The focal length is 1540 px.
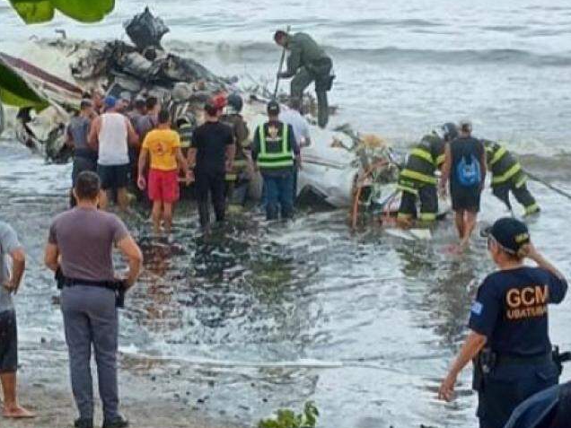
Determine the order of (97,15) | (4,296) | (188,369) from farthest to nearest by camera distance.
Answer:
(188,369)
(4,296)
(97,15)

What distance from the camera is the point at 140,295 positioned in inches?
584

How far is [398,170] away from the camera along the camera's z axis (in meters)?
20.3

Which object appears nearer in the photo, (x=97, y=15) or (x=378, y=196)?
(x=97, y=15)

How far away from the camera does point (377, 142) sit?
20.8 m

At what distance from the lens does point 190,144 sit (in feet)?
64.5

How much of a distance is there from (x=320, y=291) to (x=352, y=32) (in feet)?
135

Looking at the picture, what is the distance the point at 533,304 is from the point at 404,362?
15.6 feet

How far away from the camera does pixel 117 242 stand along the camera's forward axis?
31.2 ft

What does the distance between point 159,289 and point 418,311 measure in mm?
2597

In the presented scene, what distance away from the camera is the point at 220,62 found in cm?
4629

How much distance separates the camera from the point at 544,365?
7.93 metres

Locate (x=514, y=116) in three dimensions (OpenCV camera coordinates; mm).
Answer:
(5108, -2183, 34593)

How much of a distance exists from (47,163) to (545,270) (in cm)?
1686

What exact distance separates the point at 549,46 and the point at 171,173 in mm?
34166

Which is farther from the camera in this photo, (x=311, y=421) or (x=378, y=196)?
(x=378, y=196)

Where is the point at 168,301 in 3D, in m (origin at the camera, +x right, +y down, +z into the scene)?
(-1.11, 0.83, 14.59)

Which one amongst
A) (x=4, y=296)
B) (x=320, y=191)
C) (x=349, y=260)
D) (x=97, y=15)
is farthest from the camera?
(x=320, y=191)

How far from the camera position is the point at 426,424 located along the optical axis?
34.8 feet

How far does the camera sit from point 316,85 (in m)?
24.7

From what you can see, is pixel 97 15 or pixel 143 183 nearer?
pixel 97 15

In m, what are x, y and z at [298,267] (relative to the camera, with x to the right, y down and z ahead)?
(0.14, 0.57, 16.44)

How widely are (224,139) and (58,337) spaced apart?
220 inches
